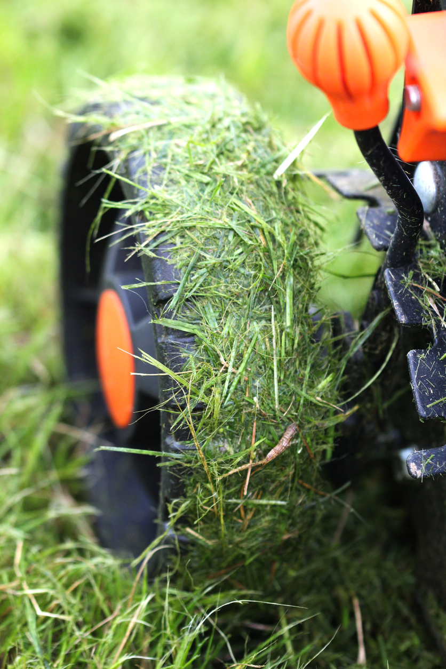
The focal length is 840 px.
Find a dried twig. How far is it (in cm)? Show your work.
Pixel: (271, 452)
Endpoints: (222, 477), (297, 429)
Size in pixels = sqrt((297 - 222)**2 + (477 - 429)**2) = 89 px
Physical size ~ 3.5 cm
Depth = focal length * physical size / size in pixels = 840 * 3.5 / 89 = 33.0 cm
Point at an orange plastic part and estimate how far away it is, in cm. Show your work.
Pixel: (115, 358)
Endpoints: (108, 290), (123, 427)
Size in pixels = sqrt((123 - 108)**2 + (427 - 290)**2) = 138 px
Physical size ~ 7.1 cm
Depth = focal length * physical size / size in pixels = 840 * 7.1 / 138 = 43.2 cm
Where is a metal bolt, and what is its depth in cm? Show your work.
Pixel: (427, 185)
Endpoints: (423, 162), (430, 213)
Size in pixels = sqrt((430 - 423)**2 + (213 - 162)**2) = 51 px
Physical size ~ 2.1 cm
Depth = focal length * physical size / size in pixels = 840 * 2.1 / 51 = 34.6 cm
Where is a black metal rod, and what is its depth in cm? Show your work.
Pixel: (396, 194)
Endpoints: (373, 128), (412, 260)
Size in pixels = sqrt((412 - 373)**2 + (260 - 128)**2) = 138 px
Physical size ~ 5.0 cm
Depth = focal length * physical size / size in pixels = 840 * 5.0 / 138 = 30.4 cm
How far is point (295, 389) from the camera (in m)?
0.333
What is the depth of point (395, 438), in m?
0.408
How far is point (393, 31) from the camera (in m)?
0.266
